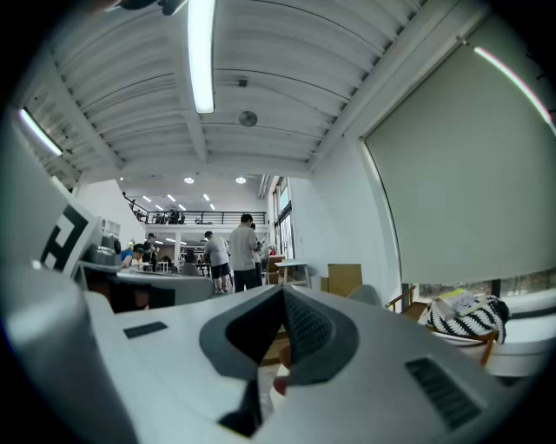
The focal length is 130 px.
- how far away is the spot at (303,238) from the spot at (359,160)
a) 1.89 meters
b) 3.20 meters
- a) 1.89 meters
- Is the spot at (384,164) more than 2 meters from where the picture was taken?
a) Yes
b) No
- b) No
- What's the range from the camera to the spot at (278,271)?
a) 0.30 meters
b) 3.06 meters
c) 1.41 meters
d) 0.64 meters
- b) 3.06 meters
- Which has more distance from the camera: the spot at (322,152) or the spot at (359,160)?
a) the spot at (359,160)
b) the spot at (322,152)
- b) the spot at (322,152)
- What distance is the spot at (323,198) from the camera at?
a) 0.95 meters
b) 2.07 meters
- b) 2.07 meters
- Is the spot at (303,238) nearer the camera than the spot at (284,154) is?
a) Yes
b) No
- b) No
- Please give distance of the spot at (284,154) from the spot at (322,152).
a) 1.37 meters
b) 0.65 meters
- b) 0.65 meters
